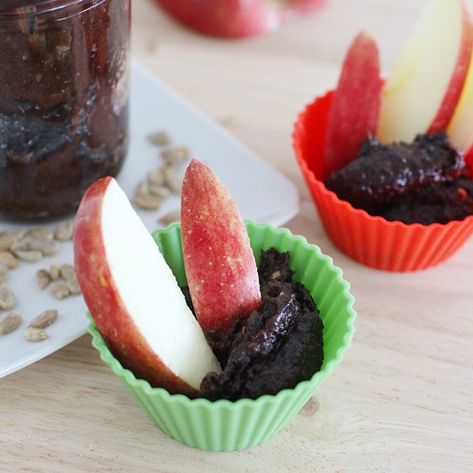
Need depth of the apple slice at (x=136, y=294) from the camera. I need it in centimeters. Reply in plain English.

Relative to the camera, the apple slice at (x=136, y=294) sits at a depth of 25.2 cm.

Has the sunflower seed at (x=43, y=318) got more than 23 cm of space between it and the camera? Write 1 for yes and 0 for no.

1

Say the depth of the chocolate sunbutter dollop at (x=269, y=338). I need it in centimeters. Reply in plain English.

The z-distance from the camera to the chocolate sunbutter dollop at (x=269, y=338) is 26.3 cm.

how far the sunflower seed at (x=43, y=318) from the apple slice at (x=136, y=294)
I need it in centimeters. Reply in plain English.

The real-world distance between the sunflower seed at (x=43, y=318) and the apple slice at (x=136, y=294) is approximately 5.9 cm.

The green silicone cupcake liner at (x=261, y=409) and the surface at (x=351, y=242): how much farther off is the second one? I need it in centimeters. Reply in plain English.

Seen from the camera, the surface at (x=351, y=242) lies further off than the green silicone cupcake liner at (x=261, y=409) by about 8.3 cm.

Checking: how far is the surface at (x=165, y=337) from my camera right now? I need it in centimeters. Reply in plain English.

From the lens, the surface at (x=165, y=337) is about 25.7 cm away.

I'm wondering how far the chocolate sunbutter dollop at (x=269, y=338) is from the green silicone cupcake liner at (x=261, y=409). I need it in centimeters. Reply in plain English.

The real-world distance between the green silicone cupcake liner at (x=261, y=409) and the chocolate sunbutter dollop at (x=269, y=338) is approximately 1.9 cm.

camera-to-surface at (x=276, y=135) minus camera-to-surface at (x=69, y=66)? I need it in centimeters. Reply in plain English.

In this image, the surface at (x=276, y=135) is behind the surface at (x=69, y=66) by roughly 11.2 cm.

